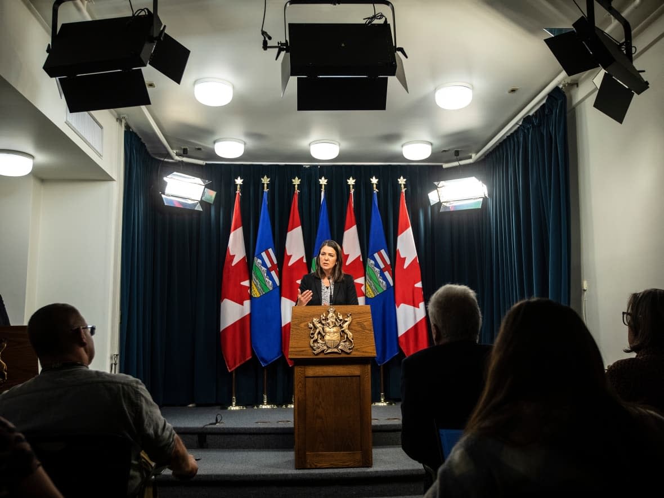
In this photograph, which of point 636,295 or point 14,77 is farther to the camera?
point 14,77

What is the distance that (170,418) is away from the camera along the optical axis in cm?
506

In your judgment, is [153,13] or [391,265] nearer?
[153,13]

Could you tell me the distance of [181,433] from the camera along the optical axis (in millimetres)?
4566

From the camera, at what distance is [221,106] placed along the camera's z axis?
471 cm

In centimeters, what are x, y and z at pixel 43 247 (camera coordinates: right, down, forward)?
(-246, -1, 473)

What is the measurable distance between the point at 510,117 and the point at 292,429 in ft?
11.2

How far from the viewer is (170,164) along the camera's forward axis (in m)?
6.15

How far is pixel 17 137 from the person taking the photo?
12.3ft

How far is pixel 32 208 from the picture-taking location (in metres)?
4.64

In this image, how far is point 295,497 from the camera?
3654 millimetres

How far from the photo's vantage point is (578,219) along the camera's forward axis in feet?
14.1

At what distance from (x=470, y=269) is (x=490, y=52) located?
2934mm

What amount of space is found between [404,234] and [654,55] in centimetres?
312

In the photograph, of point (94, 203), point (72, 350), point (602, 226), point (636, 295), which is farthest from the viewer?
point (94, 203)

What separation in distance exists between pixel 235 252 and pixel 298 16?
2.98 metres

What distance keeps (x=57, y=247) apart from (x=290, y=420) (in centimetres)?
252

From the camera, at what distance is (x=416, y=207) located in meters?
6.44

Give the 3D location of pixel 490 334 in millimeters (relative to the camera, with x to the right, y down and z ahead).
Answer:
(1660, 893, 5797)

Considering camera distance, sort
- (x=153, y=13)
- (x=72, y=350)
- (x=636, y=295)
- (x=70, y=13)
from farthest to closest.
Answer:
(x=70, y=13), (x=153, y=13), (x=636, y=295), (x=72, y=350)

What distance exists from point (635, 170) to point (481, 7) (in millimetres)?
1431

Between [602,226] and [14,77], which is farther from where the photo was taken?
[602,226]

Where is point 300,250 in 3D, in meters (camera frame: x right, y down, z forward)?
(-0.34, 0.02, 5.99)
